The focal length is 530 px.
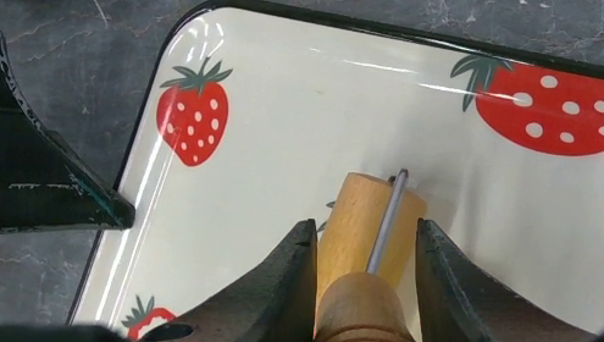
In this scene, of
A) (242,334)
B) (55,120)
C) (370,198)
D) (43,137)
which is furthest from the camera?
(55,120)

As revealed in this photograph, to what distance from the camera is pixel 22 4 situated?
0.42 meters

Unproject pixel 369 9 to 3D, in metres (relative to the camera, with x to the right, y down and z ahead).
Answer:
(0.037, -0.088, 0.286)

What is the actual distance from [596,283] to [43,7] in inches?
15.90

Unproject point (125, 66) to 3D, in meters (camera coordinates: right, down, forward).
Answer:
(-0.114, -0.068, 0.363)

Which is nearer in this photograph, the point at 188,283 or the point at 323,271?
the point at 323,271

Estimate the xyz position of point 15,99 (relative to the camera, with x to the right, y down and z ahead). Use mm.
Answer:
(-141, -35, 282)

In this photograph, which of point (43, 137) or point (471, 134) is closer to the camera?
point (471, 134)

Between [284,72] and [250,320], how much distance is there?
23.2 cm

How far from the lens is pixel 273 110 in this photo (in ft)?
0.99

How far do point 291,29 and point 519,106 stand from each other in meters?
0.13

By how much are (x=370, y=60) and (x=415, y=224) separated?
9.5 cm

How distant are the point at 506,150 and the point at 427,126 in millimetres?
41

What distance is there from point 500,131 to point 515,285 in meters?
0.07

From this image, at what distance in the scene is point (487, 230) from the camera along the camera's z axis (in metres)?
0.24

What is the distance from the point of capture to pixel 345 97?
0.28 meters

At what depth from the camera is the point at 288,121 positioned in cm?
29.5

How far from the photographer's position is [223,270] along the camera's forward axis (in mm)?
300

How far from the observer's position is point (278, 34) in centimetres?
30.0

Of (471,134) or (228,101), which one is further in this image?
(228,101)

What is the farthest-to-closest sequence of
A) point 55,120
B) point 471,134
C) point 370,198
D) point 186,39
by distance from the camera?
point 55,120 → point 186,39 → point 471,134 → point 370,198

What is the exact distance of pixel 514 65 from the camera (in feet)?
0.76

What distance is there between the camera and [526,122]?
235 millimetres
